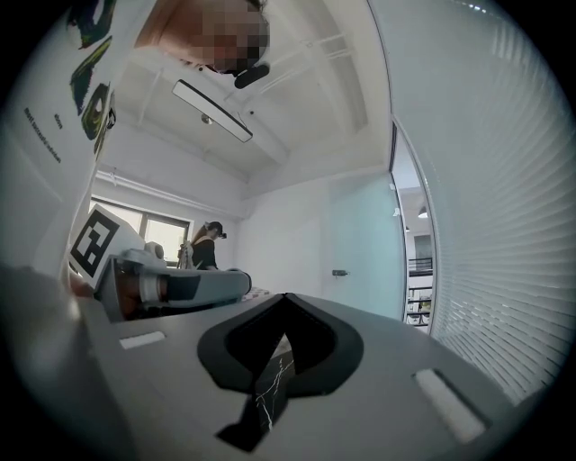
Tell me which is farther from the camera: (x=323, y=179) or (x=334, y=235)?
(x=323, y=179)

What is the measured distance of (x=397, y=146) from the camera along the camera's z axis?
3.711 feet

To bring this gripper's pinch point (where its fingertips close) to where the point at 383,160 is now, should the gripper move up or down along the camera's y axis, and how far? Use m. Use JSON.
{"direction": "up", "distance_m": 1.127}

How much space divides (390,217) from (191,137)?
3856mm

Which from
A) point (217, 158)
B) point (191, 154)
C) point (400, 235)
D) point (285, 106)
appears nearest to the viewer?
point (400, 235)

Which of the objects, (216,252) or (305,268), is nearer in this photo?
(305,268)

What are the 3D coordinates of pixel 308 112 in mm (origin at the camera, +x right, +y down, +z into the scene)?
(355, -2097, 2017)

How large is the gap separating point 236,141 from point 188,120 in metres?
1.056

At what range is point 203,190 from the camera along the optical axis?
8.512 ft

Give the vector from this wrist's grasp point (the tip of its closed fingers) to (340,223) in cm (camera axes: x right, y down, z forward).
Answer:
(76.7, -12.3, 180.7)

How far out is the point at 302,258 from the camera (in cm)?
215.0

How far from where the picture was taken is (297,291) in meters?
2.084

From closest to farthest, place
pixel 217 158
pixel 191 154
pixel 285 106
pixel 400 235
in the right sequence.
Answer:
1. pixel 400 235
2. pixel 285 106
3. pixel 191 154
4. pixel 217 158

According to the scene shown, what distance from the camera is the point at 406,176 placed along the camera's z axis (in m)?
1.555

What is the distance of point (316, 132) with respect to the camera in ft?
7.992

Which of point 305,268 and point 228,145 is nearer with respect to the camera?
point 305,268

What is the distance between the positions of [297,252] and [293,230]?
15.77 inches

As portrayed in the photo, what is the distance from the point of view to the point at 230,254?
3.142 meters

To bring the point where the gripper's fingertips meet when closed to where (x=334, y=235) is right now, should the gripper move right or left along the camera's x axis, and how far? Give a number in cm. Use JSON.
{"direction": "right", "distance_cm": 67.6}

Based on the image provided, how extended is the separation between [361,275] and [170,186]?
350.9 centimetres

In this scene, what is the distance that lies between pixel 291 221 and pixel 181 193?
2011mm

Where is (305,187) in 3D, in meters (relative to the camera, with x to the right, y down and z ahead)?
(0.307, -0.743, 2.404)

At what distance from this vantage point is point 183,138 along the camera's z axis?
211.7 centimetres

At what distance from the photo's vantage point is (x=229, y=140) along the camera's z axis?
2444 millimetres

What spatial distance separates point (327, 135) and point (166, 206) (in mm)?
3590

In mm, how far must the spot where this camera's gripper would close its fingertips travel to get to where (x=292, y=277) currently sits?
2217

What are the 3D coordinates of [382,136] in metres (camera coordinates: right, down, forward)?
(1.366, -1.349, 1.530)
